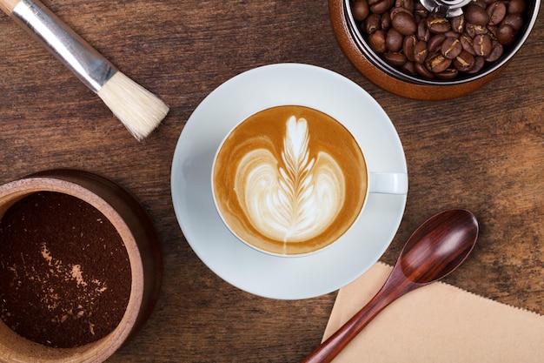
### The coffee cup at (293, 181) closer than 30 centimetres to the lens? True or false?
False.

### need distance the coffee cup at (293, 181) to pixel (229, 296)
[centimetres]
Approx. 10.8 centimetres.

### How far off is the cup handle at (388, 183) from whoever took this picture? [centimetres]
Approx. 52.9 centimetres.

### Let me check the distance from the white ceramic cup at (372, 187) to the white saucer at (246, 257). [centimetres]
Approx. 9.6 centimetres.

### depth from camera for the white saucer at (246, 257)
[centimetres]
Approx. 56.4 centimetres.

### Along the viewing direction, how far away is pixel (142, 1)? [centimetres]
Approx. 58.3 centimetres.

